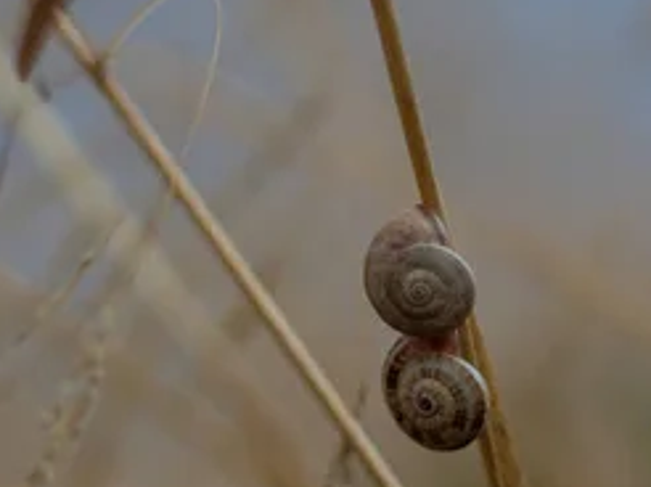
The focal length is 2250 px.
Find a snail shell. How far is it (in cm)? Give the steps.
Pixel: (419, 279)
Edge pixels: (390, 221), (445, 334)
Apparent size = sqrt((445 - 390)^2 + (334 - 221)^2) = 126 px
Real size ≈ 1.3 cm
Distance = focal length * real size / apparent size = 2250 * 1.3 / 126 = 23.2 cm
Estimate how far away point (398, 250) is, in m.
0.238
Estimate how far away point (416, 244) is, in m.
0.237
